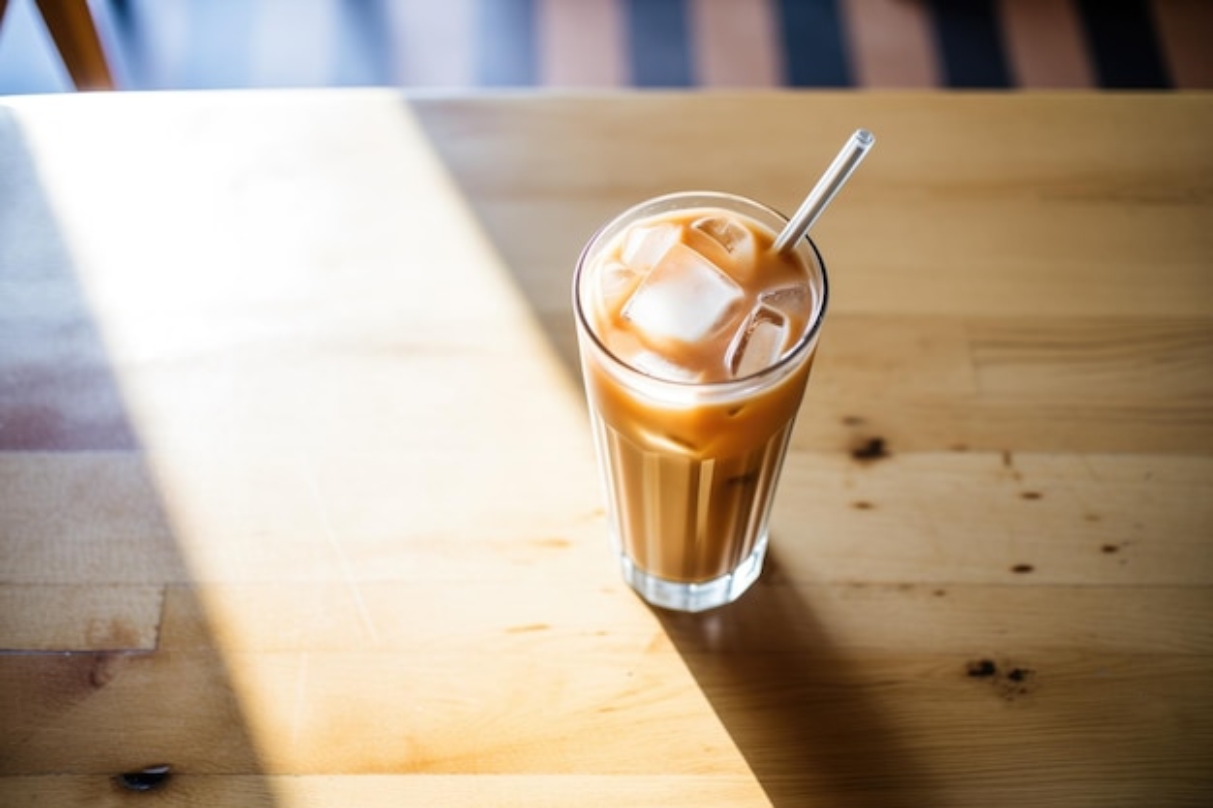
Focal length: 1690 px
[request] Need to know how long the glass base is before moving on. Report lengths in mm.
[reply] approximately 48mm
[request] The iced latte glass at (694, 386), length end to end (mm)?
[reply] approximately 142mm
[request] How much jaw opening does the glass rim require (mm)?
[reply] approximately 90mm
